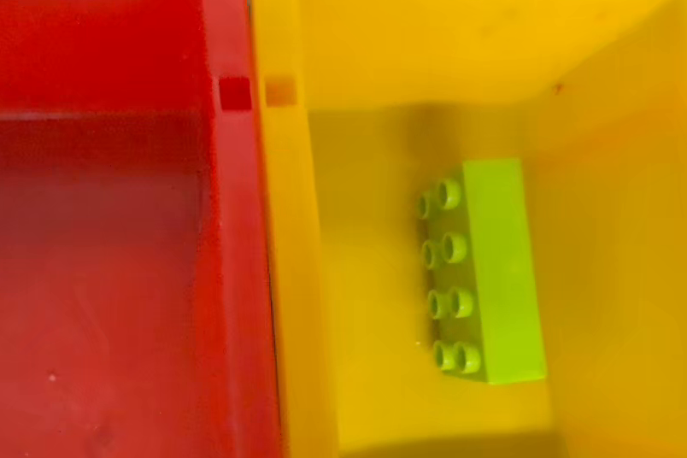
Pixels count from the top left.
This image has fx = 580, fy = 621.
To move the lime green lego at (x=471, y=210) farther from the middle of the picture, which way would it have to go, right or left?
(A) right
(B) left

A

To spot the lime green lego at (x=471, y=210) near the beginning of an edge-to-edge sweep of the photo, should the sweep begin at the left or right edge?
(A) right
(B) left

A

